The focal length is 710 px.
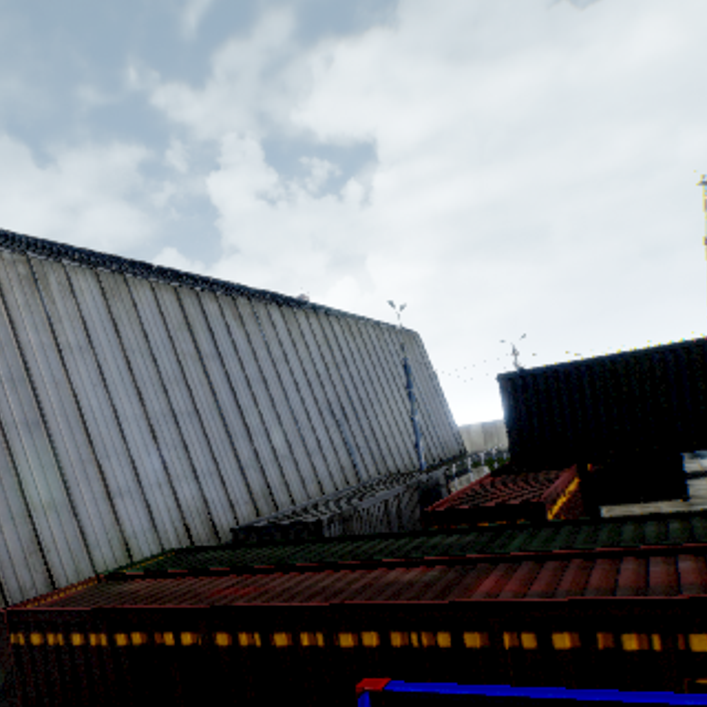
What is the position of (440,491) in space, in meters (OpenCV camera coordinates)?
(3.10, 5.31, 26.87)

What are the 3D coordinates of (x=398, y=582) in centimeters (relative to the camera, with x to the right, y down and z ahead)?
(59, 317, 960)

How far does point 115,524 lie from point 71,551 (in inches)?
74.5

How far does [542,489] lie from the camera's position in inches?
707

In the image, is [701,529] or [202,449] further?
[202,449]

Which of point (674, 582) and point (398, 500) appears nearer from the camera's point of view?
point (674, 582)

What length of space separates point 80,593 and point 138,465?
8414 mm

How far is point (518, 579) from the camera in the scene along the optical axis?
29.5 feet

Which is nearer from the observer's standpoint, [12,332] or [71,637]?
[71,637]

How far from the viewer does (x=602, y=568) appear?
9082 millimetres

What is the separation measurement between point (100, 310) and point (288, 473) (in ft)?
34.2

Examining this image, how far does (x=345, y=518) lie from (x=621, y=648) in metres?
11.5

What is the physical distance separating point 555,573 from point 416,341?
45.3 meters

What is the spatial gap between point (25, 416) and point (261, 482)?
10810 millimetres

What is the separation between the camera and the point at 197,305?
27200mm

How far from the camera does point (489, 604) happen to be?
25.3 feet

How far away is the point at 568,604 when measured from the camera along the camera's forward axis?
24.4 feet

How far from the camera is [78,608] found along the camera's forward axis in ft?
32.1

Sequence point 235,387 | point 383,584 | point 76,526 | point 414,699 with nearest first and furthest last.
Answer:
point 414,699, point 383,584, point 76,526, point 235,387

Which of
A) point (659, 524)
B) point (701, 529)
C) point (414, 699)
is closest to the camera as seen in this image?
point (414, 699)

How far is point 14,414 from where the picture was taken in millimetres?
16387

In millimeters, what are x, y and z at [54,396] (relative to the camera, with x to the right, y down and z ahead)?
(-8046, 1175, 17932)

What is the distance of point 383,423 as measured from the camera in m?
40.6
